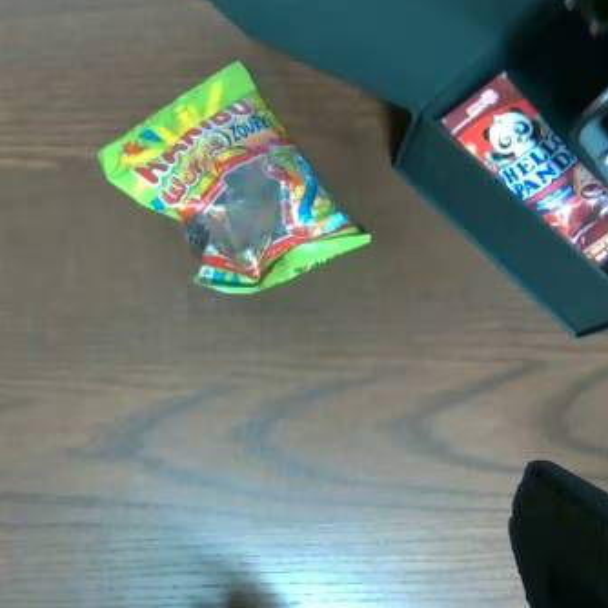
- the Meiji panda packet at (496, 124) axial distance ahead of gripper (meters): 0.33
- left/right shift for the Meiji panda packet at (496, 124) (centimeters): 17 to the right
